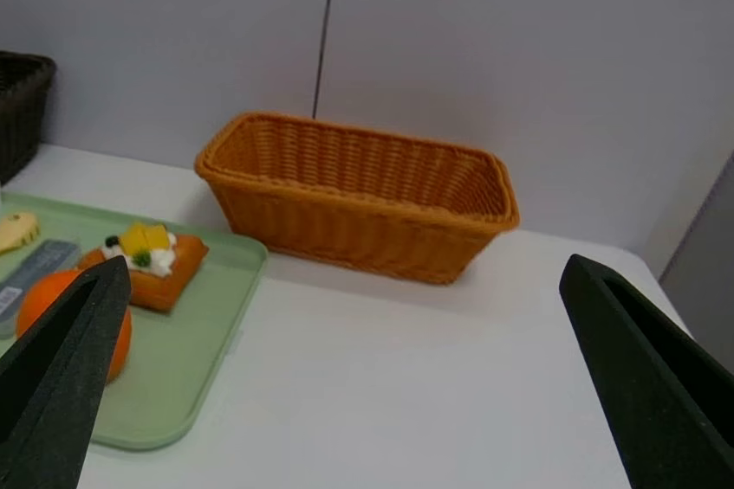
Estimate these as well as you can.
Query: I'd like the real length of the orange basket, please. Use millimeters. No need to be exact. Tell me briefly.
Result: It's about 273 mm long.
